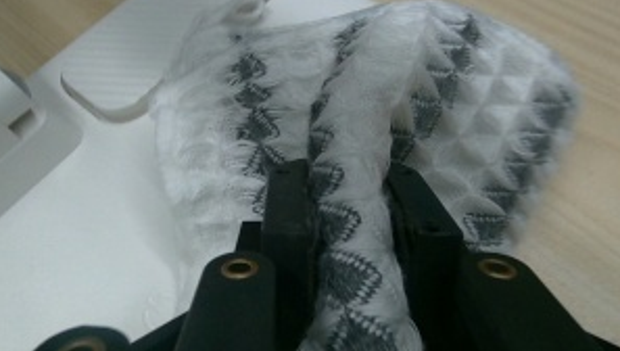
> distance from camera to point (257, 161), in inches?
Maybe 3.9 inches.
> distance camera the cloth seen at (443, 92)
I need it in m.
Roughly 0.100 metres from the viewpoint.
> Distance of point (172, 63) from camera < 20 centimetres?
Yes
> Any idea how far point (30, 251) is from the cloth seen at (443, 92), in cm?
12.5 centimetres or so.
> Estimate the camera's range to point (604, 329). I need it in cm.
That's 12.4 centimetres.
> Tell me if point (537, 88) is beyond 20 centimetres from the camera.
No
